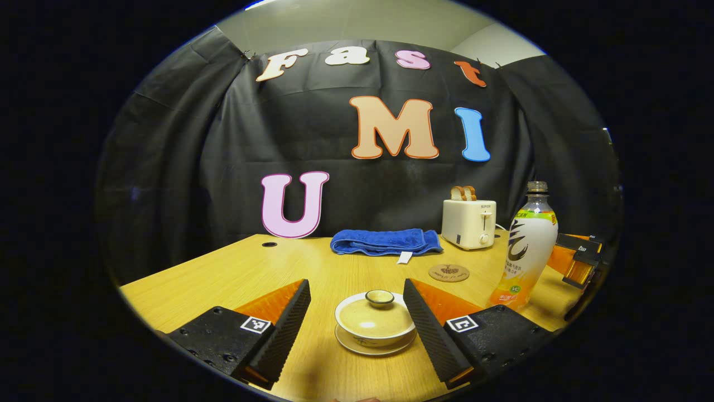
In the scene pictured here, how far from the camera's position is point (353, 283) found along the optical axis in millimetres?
303

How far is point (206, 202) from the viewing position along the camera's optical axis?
554 millimetres

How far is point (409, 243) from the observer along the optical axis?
0.50m

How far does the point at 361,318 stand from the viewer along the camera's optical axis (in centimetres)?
11.9

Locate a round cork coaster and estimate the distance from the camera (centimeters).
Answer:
(449, 272), 30.1 centimeters

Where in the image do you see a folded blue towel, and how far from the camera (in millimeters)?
[385,241], 508 millimeters

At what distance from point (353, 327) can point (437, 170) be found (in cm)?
64.1

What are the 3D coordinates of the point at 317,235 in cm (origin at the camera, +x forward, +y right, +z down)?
(67.6, -15.4, 14.3)

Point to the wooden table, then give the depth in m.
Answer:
[223, 279], 0.245 m

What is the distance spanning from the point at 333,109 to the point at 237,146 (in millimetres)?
474

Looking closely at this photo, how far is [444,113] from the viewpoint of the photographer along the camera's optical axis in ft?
1.94

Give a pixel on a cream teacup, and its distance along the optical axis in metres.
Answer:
(375, 325), 0.110 metres

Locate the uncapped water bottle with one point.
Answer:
[526, 248]

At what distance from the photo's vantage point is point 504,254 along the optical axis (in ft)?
1.10

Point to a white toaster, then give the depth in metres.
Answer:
[468, 223], 0.407 metres

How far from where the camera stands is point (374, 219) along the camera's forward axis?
26.98 inches

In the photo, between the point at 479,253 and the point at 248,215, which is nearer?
the point at 479,253

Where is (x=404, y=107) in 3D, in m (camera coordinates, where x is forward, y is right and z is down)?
(0.606, 0.195, -0.437)

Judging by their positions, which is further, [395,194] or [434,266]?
[395,194]

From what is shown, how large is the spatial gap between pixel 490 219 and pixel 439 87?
67.5 cm

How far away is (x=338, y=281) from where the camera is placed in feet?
1.02

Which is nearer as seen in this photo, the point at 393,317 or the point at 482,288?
the point at 393,317

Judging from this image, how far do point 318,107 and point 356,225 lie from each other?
0.59m
